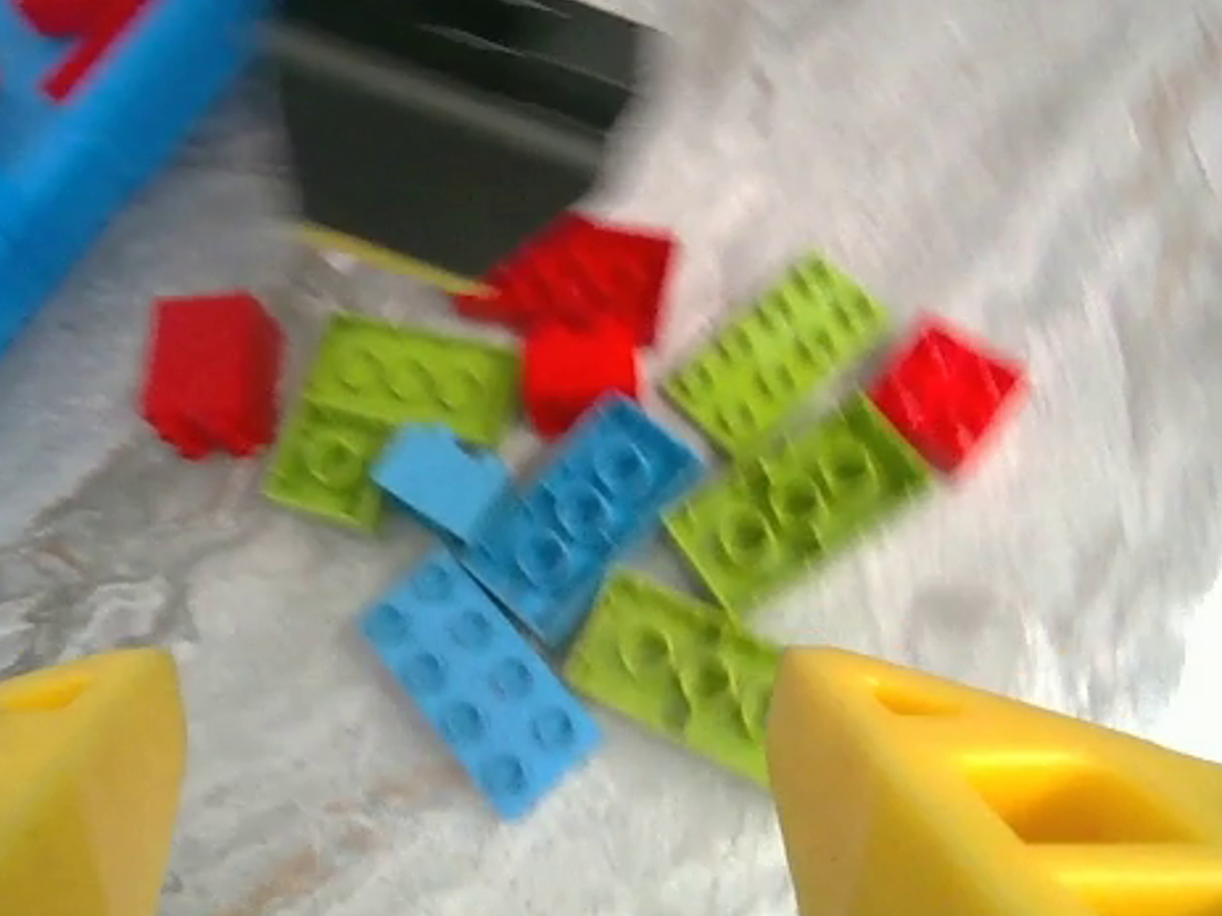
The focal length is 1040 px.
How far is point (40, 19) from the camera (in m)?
0.400
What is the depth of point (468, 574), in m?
0.276
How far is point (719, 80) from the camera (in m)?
0.355
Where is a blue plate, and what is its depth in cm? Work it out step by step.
Position in the image: (486, 682)
Endpoints: (396, 583), (558, 782)
Size in pixels = sqrt((558 - 396)^2 + (782 - 583)^2) = 257 px
Real size ≈ 6.4 cm
Depth = focal length * real size / size in pixels = 1040 * 6.4 / 257 = 25.9 cm
